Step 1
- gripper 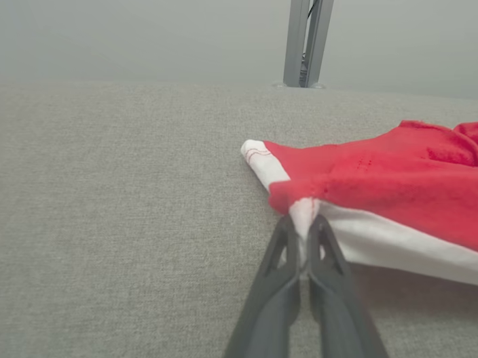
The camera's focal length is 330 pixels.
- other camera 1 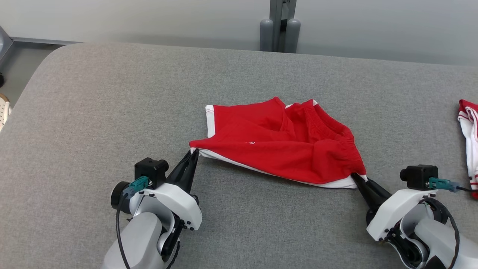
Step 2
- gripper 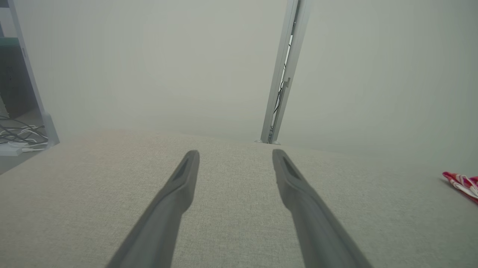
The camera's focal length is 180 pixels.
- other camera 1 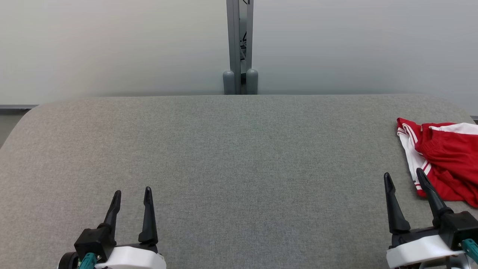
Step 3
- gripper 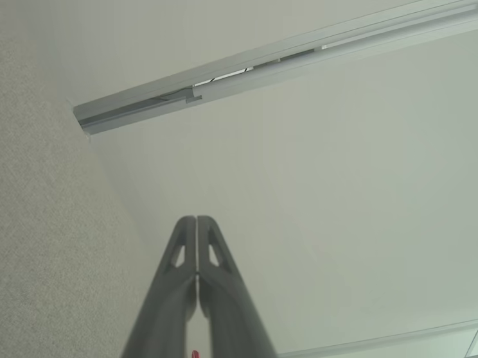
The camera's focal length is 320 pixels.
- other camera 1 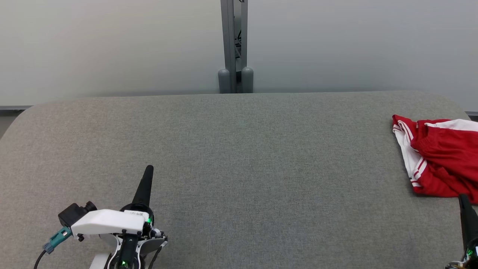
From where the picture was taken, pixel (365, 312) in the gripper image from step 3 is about 107.6 centimetres away.
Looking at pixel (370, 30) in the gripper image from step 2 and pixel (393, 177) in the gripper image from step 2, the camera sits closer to pixel (393, 177) in the gripper image from step 2.
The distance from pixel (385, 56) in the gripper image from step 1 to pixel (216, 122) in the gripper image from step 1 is 47.9 centimetres.
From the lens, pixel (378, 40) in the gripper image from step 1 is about 58.8 centimetres away.
